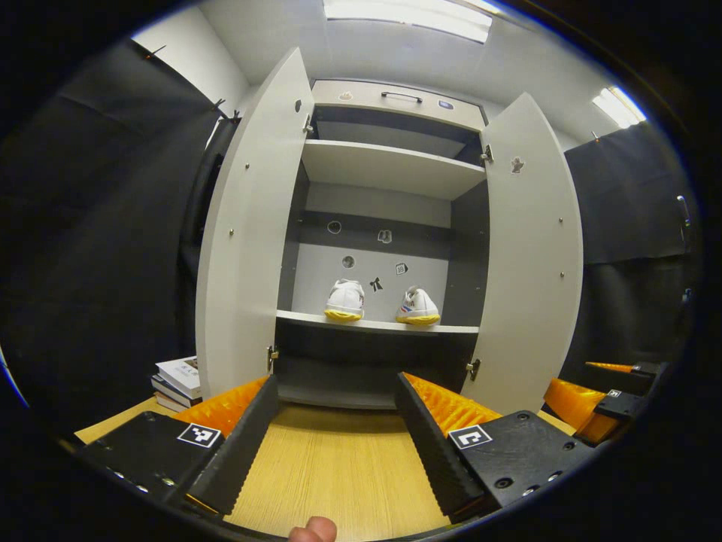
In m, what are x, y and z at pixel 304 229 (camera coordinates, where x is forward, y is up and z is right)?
(0.742, 0.152, -0.180)

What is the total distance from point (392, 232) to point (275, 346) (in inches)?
20.66

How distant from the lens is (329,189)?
0.742 meters

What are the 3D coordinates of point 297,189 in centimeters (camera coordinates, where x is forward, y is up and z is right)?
(58.9, 24.7, -16.6)

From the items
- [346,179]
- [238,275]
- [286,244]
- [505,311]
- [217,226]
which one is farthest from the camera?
[346,179]

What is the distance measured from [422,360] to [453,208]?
594mm

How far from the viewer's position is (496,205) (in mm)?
471

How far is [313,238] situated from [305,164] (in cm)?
26.4

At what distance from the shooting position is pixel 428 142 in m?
0.601

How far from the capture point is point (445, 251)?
0.777 meters

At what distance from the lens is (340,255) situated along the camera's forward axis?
2.472ft

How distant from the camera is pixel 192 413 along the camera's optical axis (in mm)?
74

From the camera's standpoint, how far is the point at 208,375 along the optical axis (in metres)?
0.227

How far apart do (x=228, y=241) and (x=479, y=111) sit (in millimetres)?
773

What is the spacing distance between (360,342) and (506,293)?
18.89 inches

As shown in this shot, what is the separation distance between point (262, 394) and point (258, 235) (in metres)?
0.310

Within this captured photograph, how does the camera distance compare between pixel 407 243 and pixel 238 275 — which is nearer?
pixel 238 275

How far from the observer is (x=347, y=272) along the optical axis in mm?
757

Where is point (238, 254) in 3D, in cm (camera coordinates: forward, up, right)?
(30.3, 2.7, -16.9)

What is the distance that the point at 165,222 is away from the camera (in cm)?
69.4

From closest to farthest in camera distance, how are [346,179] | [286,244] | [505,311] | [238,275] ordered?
[238,275] < [505,311] < [286,244] < [346,179]

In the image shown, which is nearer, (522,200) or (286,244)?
(522,200)

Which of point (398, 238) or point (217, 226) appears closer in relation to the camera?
point (217, 226)
